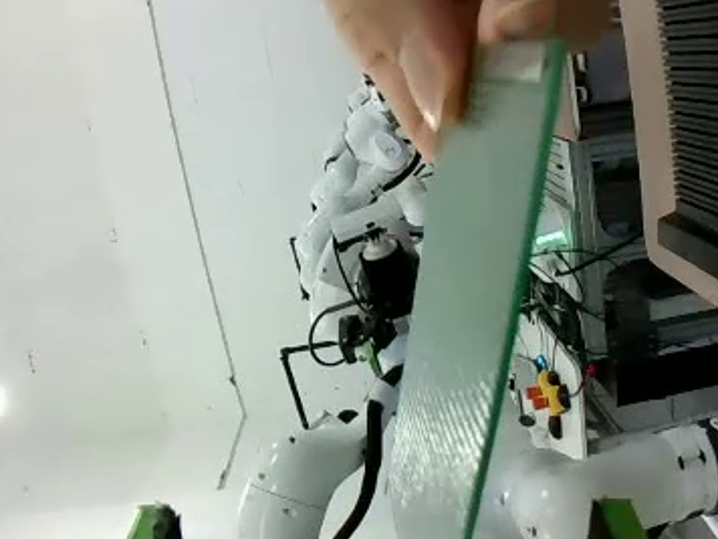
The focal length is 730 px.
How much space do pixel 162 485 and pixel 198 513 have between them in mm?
513

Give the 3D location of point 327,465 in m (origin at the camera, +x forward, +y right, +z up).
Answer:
(0.886, -0.039, -0.245)

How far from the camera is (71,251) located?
5.212 m

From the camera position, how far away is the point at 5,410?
213.15 inches

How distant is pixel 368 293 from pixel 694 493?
1.480 feet

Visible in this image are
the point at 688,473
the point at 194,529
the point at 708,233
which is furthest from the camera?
the point at 194,529

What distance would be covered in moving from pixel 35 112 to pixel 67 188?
63.0 cm

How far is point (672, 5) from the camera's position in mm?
655

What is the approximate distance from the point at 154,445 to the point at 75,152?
7.572 feet

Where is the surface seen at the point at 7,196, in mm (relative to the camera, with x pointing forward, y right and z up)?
(5028, -2656, 573)

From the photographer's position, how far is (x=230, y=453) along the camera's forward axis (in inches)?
200.61

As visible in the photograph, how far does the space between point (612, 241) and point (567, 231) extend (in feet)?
0.394

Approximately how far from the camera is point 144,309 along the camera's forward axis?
5411 mm

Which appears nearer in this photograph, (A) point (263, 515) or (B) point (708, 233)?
(B) point (708, 233)

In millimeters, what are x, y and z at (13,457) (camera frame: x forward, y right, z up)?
(5335, -2840, -1507)

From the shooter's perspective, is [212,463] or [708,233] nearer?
[708,233]

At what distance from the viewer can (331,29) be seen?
195.30 inches

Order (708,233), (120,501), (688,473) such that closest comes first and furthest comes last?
(708,233), (688,473), (120,501)

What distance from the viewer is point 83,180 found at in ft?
16.735

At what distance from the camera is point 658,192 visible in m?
0.820

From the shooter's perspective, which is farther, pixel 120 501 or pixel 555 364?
pixel 120 501

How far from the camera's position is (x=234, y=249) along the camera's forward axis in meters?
5.389

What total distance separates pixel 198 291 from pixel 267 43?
192.4 centimetres
